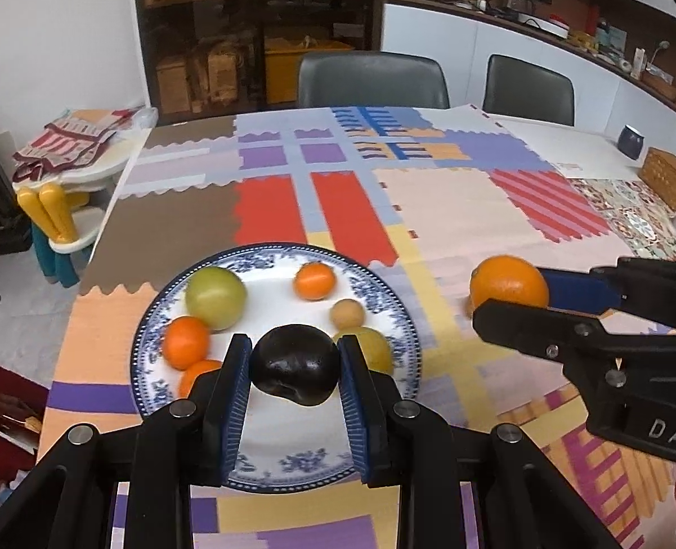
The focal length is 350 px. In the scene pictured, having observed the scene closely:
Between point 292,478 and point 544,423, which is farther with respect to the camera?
point 544,423

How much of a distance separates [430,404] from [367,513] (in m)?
0.09

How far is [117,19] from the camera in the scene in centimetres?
93.2

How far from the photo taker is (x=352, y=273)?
0.31m

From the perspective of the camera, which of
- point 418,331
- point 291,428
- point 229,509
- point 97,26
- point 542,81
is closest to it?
point 229,509

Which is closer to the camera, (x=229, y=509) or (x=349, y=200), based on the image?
(x=229, y=509)

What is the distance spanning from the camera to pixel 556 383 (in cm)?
25.2

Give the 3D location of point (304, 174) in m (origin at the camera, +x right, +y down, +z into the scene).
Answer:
(-0.043, -0.132, 0.443)

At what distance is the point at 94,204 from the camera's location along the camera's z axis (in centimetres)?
108.3

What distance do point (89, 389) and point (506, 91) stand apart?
115.3cm

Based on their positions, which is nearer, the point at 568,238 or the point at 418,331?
the point at 418,331

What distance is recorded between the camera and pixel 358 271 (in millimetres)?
308

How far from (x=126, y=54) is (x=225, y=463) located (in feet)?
5.42

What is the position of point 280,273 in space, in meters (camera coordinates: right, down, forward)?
(-0.052, -0.001, 0.307)

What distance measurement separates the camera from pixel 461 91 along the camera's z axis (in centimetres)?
118.3

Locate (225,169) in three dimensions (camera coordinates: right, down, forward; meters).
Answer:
(-0.152, -0.144, 0.441)

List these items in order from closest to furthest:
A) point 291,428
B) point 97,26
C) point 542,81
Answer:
point 291,428, point 542,81, point 97,26

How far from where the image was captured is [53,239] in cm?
93.5

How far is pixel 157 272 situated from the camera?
0.986 ft

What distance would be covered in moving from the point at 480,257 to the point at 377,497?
0.26 metres

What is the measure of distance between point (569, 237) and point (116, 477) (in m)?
0.52

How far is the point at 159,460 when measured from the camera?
58mm

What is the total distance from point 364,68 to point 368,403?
0.75m
